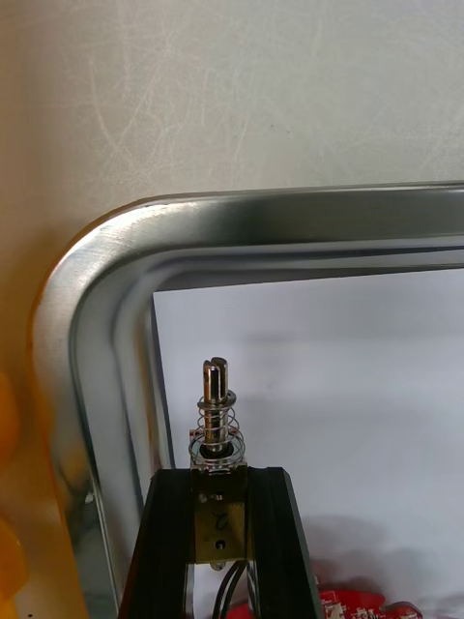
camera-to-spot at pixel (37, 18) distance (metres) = 0.10
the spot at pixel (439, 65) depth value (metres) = 0.10
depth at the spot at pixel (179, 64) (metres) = 0.10
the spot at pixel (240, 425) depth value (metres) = 0.13
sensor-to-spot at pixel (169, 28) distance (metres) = 0.10
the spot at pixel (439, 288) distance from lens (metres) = 0.12
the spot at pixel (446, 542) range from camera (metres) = 0.15
